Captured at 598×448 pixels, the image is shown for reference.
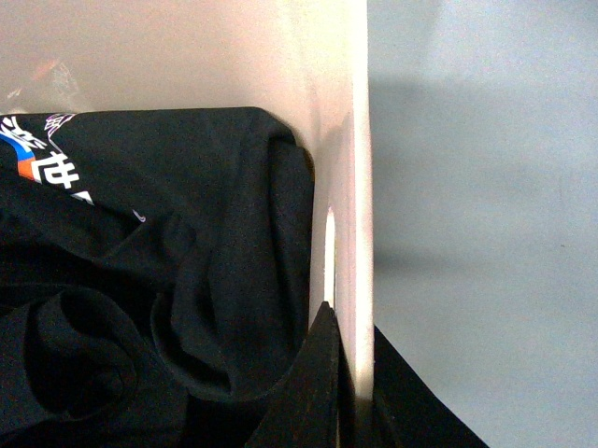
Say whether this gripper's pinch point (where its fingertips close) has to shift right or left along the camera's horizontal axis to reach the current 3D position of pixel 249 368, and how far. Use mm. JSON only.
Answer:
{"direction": "left", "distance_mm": 32}

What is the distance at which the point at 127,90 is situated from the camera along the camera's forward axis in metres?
0.213

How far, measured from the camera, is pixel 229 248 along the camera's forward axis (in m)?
0.190

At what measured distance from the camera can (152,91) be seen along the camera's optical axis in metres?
0.213

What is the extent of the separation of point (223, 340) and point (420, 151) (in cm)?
21.3

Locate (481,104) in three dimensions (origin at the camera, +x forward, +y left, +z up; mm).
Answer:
(302, -149, 102)

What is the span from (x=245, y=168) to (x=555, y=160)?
255mm

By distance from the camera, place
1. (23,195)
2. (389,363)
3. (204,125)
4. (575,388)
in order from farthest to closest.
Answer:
(575,388) → (23,195) → (204,125) → (389,363)

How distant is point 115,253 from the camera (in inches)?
9.06

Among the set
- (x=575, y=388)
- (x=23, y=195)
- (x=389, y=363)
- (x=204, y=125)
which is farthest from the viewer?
(x=575, y=388)

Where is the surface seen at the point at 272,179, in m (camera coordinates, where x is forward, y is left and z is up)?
(0.196, 0.014, 0.026)

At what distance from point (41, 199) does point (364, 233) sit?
0.251 m

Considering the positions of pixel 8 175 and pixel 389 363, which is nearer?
pixel 389 363

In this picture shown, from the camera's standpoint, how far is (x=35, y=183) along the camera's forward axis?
25.1 centimetres

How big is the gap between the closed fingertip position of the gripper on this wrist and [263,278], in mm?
87

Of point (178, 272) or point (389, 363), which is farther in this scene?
point (178, 272)

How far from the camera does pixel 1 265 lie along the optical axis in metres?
0.214

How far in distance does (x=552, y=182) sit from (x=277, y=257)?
242 mm

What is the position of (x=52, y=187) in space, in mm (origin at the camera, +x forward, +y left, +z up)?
(258, 173, 29)

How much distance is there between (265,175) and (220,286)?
0.062 m

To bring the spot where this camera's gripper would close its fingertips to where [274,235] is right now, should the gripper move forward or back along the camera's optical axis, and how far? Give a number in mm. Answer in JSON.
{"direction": "forward", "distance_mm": 92}

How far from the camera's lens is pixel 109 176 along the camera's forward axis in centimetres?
23.1

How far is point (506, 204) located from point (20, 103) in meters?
0.353

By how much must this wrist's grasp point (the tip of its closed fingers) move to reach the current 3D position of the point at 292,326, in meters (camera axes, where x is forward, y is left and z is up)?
(0.086, 0.011, -0.027)

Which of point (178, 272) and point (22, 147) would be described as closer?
point (178, 272)

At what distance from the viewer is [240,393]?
177mm

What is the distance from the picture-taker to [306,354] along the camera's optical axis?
76 millimetres
